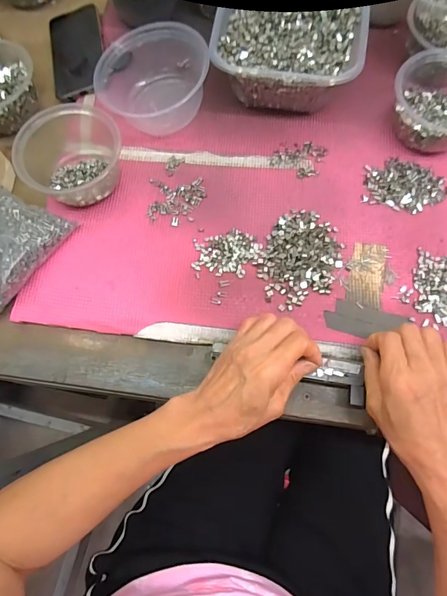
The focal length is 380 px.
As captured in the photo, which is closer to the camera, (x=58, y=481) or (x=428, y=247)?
(x=58, y=481)

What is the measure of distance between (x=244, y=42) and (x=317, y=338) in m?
0.372

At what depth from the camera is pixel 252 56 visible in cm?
45.5

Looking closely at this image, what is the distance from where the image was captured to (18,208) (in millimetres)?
420

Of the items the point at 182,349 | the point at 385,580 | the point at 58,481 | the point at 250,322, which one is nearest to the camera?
the point at 58,481

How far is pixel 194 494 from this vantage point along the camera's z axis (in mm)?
524

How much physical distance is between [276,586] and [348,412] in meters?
0.207

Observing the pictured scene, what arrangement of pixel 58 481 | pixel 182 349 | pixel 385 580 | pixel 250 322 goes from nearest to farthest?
1. pixel 58 481
2. pixel 250 322
3. pixel 182 349
4. pixel 385 580

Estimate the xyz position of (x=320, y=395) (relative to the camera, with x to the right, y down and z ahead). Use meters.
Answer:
(0.100, 0.100, 0.390)

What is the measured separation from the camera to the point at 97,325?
0.413 meters

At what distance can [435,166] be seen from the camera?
0.454 meters

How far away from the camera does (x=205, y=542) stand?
507 millimetres

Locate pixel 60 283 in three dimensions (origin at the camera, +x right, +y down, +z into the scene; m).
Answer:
(-0.181, -0.016, 0.422)

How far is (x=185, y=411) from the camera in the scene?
12.84 inches

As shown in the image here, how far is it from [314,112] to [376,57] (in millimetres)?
124

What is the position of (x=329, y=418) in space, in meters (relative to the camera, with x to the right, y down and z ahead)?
(0.108, 0.122, 0.388)

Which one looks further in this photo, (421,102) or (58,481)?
(421,102)

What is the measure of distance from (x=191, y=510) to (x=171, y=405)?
10.44 inches

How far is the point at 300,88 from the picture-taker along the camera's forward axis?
0.434 metres

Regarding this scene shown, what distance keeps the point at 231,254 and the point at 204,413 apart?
183mm

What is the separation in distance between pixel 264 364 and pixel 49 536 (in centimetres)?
21.3

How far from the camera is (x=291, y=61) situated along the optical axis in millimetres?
434

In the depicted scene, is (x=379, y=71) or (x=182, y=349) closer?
(x=182, y=349)
